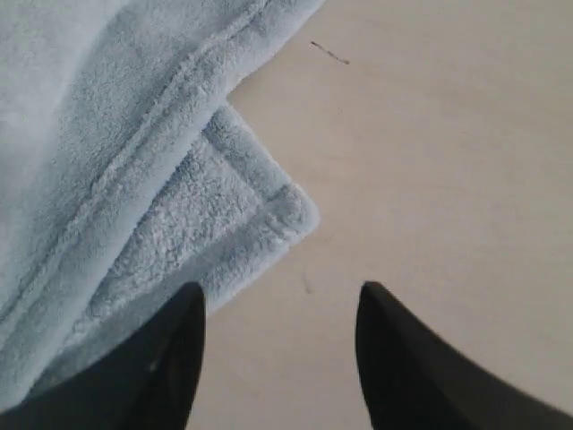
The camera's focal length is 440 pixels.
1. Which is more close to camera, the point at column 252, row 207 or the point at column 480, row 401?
point at column 480, row 401
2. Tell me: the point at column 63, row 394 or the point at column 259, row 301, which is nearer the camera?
point at column 63, row 394
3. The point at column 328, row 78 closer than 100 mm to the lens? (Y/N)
N
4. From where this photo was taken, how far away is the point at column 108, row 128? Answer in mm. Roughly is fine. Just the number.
214
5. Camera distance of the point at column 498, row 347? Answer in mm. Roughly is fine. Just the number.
193
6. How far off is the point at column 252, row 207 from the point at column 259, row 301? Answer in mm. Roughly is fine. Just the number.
43
